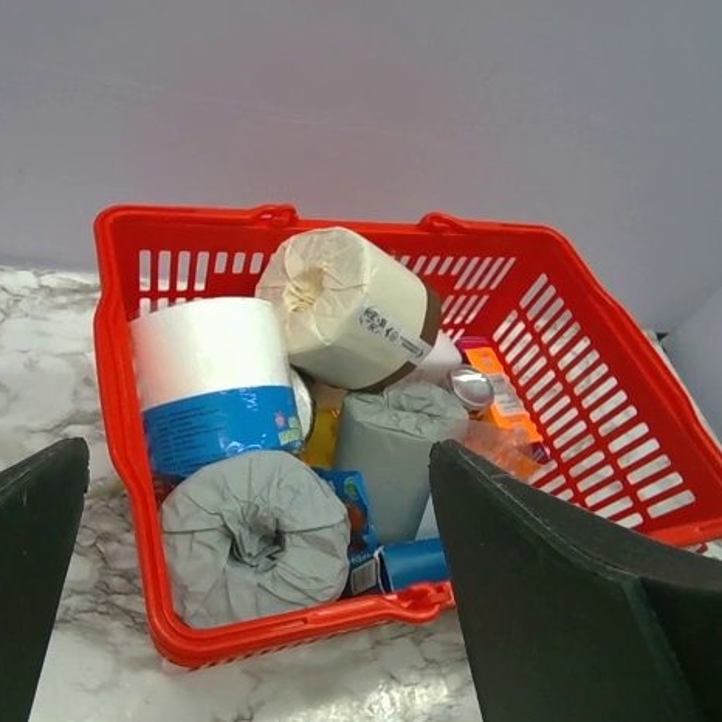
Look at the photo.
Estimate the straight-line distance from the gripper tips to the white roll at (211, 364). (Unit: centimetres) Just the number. 24
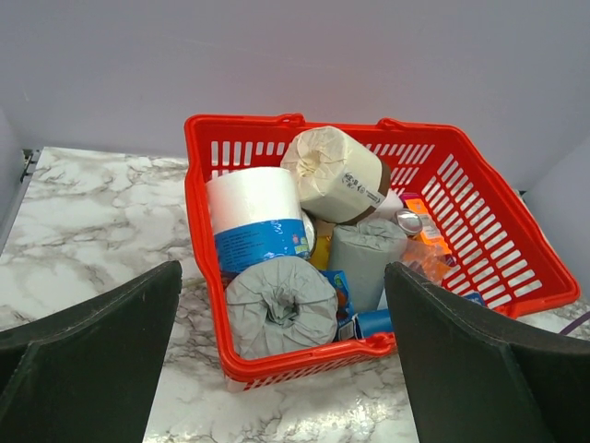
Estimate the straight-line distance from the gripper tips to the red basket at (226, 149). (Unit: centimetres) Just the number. 38
